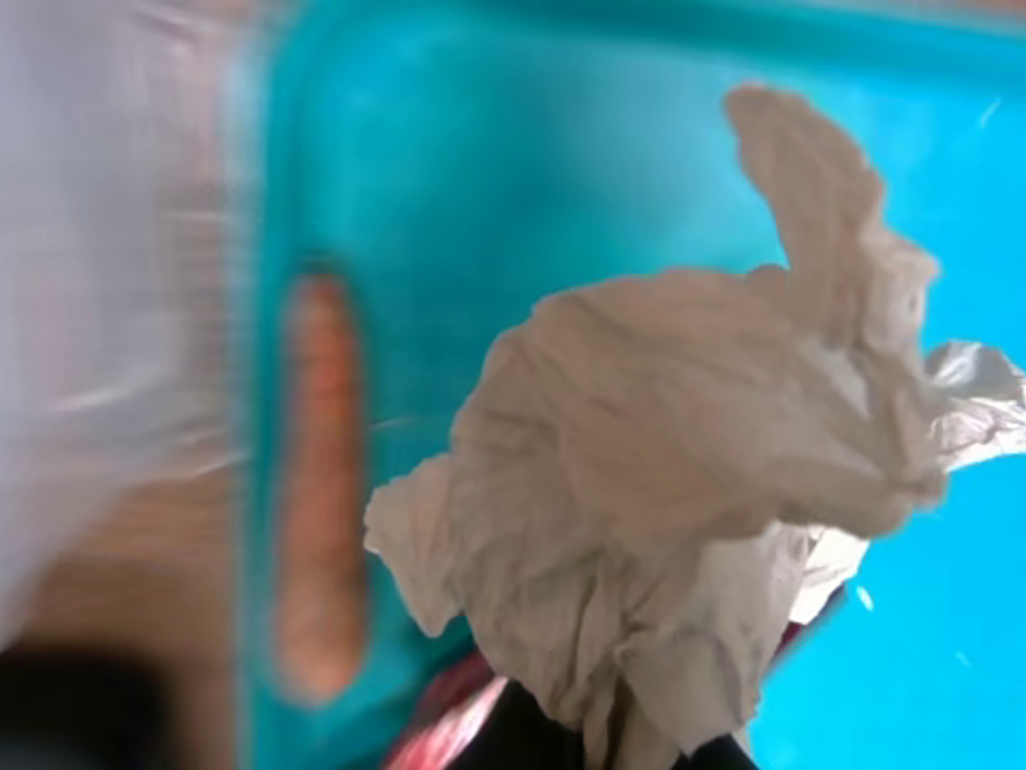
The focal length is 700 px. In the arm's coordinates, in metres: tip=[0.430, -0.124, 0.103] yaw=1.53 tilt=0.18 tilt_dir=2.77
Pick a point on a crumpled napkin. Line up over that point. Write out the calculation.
Crumpled napkin: pixel (693, 428)
Going straight down, the gripper lands at: (581, 400)
Offset right in the picture ~ 0.009 m
Offset up in the picture ~ 0.034 m, ignoring height (the point only appears below the landing spot because of the viewpoint)
Picture right, in the arm's axes = (cos(yaw), sin(yaw)) = (cos(1.53), sin(1.53)) = (0.041, 0.999)
Picture up, in the arm's axes = (-sin(yaw), cos(yaw)) = (-0.999, 0.041)
Move = offset right * picture right + offset up * picture up = 0.009 * (0.041, 0.999) + 0.034 * (-0.999, 0.041) = (-0.034, 0.010) m
Target = tip + move = (0.430, -0.124) + (-0.034, 0.010) = (0.396, -0.114) m
Distance to move = sqrt((-0.034)**2 + 0.010**2) = 0.035 m
Lined up to begin with (within 0.02 m)? 0.035 >= 0.02, so no
